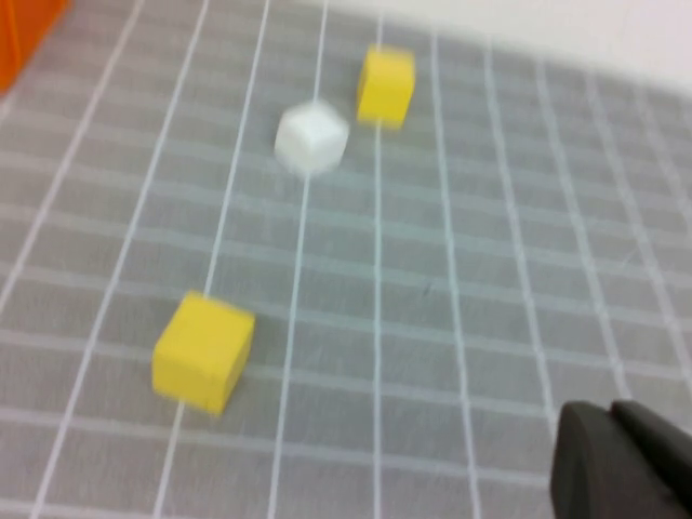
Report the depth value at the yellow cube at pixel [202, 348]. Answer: Around 29.4 centimeters.
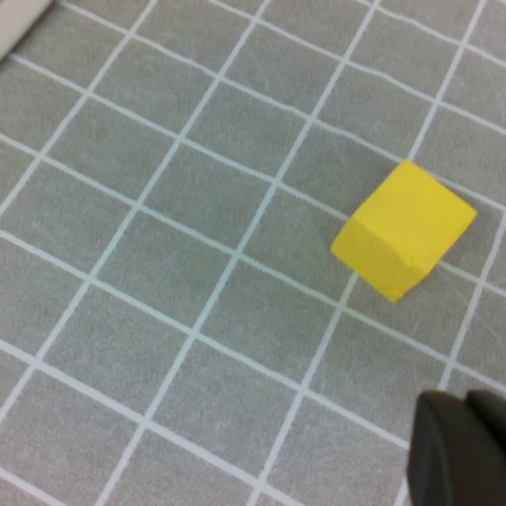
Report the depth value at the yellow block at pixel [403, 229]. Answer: Around 23.9 centimeters.
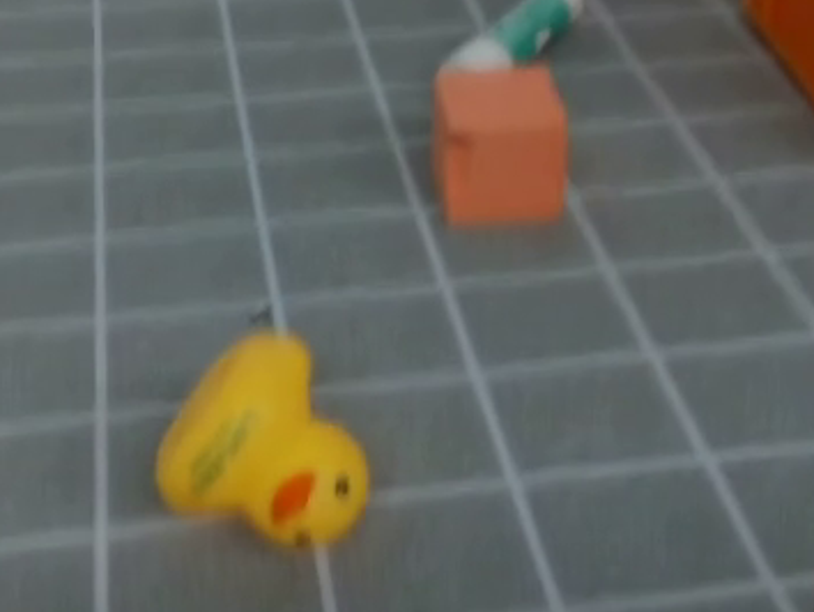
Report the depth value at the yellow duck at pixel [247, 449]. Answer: Around 31.2 centimeters.
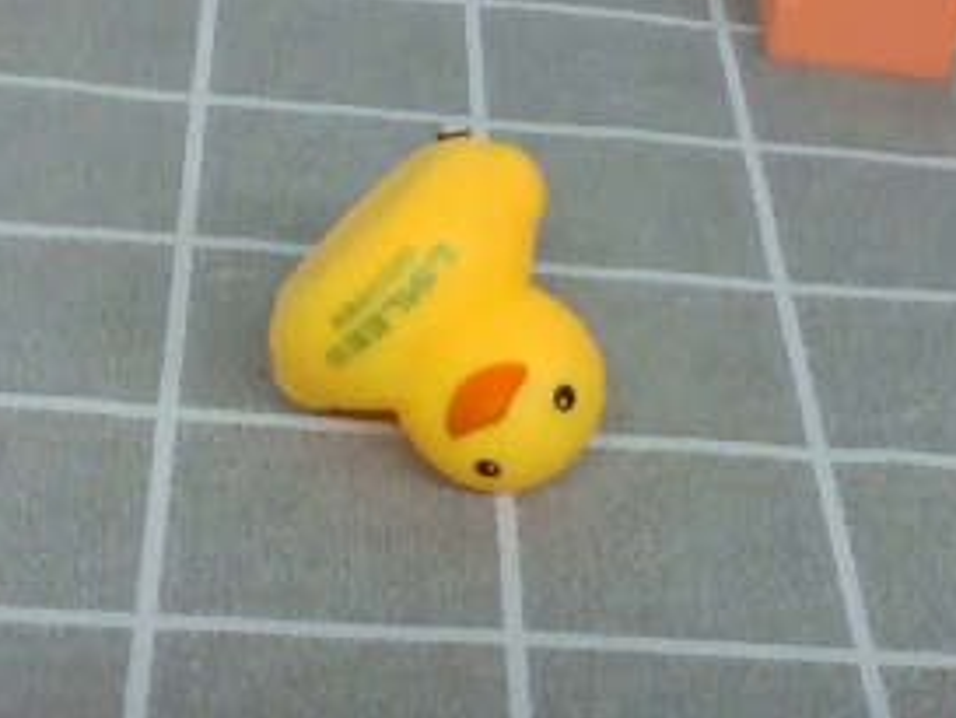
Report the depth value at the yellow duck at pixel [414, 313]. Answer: Around 29.6 centimeters.
